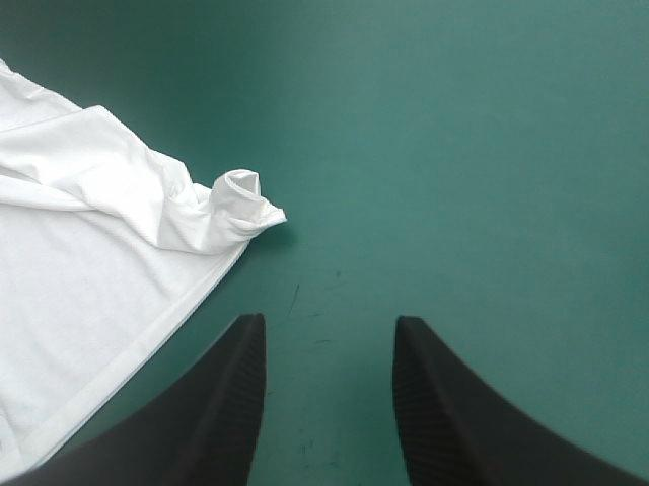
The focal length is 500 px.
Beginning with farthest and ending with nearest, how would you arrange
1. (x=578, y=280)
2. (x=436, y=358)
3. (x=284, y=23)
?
(x=284, y=23)
(x=578, y=280)
(x=436, y=358)

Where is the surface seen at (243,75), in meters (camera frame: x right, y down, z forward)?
(-0.076, -0.137, 0.478)

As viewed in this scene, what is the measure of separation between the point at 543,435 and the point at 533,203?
0.373 m

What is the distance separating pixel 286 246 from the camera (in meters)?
0.423

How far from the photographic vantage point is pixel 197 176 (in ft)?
1.479

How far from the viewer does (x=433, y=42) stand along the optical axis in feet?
1.543

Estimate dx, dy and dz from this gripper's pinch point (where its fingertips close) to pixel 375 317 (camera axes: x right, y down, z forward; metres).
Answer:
(0.040, 0.046, 0.277)

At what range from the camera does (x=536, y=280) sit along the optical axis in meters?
0.396

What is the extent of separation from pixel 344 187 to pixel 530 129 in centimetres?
16.8

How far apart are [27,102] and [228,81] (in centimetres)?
19.2

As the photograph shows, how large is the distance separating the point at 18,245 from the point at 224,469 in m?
0.439

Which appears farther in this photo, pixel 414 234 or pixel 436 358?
pixel 414 234

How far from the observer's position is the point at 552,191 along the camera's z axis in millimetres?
416

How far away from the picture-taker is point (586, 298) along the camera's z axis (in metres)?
0.389

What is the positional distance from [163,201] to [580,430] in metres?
0.360

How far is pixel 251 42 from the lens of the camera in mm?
489

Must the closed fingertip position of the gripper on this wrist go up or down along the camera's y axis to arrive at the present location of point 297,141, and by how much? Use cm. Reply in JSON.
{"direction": "up", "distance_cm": 10.3}

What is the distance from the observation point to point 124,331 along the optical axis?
1.351 feet

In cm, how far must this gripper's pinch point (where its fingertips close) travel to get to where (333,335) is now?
28.2

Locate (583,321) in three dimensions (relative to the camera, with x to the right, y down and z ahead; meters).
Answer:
(0.197, 0.078, 0.384)

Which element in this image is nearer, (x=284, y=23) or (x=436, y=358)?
(x=436, y=358)

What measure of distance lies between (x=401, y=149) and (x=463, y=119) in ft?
0.202

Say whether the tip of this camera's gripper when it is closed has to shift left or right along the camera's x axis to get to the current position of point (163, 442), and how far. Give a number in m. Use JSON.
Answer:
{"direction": "left", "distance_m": 0.023}

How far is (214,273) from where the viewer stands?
41.8cm

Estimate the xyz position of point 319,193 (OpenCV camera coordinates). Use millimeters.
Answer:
(-3, -22, 435)

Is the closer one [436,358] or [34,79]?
[436,358]

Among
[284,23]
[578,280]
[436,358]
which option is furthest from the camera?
[284,23]
